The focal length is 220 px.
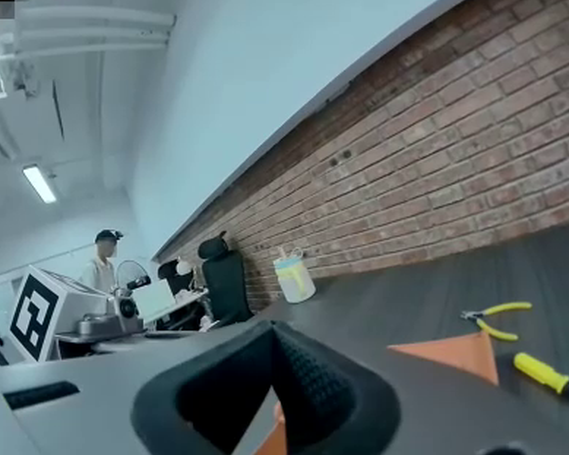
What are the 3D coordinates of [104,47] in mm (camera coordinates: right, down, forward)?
(-1386, -1395, 1088)

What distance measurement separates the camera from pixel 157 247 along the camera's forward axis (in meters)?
3.190

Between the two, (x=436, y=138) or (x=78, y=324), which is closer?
(x=78, y=324)

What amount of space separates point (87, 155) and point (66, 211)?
157.0cm

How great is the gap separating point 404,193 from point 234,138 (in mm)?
860

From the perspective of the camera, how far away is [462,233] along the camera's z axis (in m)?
0.643

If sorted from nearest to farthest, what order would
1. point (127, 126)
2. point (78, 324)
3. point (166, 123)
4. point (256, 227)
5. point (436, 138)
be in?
point (78, 324) → point (436, 138) → point (256, 227) → point (166, 123) → point (127, 126)

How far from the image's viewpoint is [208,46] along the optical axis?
3.336 feet

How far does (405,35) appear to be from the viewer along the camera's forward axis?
49.9 centimetres

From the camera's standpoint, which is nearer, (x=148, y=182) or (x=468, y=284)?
(x=468, y=284)

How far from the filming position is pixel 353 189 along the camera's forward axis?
886 mm

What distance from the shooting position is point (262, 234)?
1.391 meters

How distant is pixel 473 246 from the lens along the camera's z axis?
62.9cm

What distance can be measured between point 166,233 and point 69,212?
2.827 meters

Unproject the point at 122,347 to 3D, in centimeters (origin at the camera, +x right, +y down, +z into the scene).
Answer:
(-10.6, 8.1, 11.6)

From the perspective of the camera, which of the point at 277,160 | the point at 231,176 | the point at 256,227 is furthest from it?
the point at 256,227

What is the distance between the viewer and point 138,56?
1.542 m

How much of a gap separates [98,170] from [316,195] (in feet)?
13.444

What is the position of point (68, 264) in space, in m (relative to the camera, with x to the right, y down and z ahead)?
(-3.994, 0.743, 3.040)

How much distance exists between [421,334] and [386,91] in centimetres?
75.1

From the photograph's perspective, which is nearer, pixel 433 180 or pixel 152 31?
pixel 433 180

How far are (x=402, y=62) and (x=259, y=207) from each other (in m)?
1.027

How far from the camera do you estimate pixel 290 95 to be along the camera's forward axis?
2.611 ft
